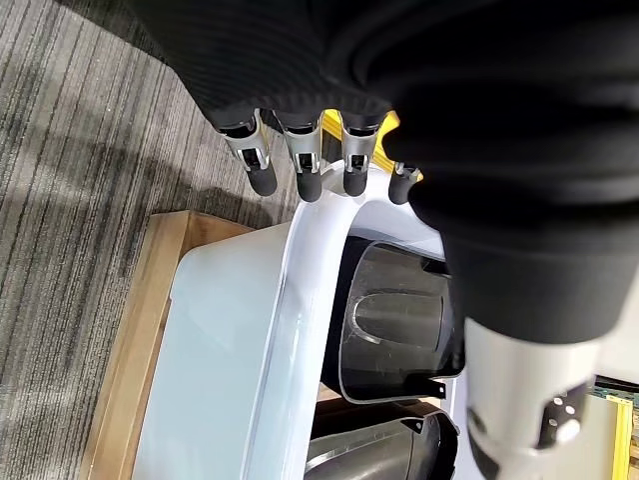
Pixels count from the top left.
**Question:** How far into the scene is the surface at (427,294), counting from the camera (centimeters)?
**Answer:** About 38.1 centimeters.

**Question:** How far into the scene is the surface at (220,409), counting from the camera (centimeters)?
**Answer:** About 22.9 centimeters.

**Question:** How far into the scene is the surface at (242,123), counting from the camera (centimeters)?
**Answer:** About 10.4 centimeters.

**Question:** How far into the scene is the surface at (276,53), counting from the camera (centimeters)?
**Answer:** About 6.5 centimeters.

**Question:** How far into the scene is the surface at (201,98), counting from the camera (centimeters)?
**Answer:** About 8.5 centimeters.

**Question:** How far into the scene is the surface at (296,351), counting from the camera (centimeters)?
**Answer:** About 15.5 centimeters.

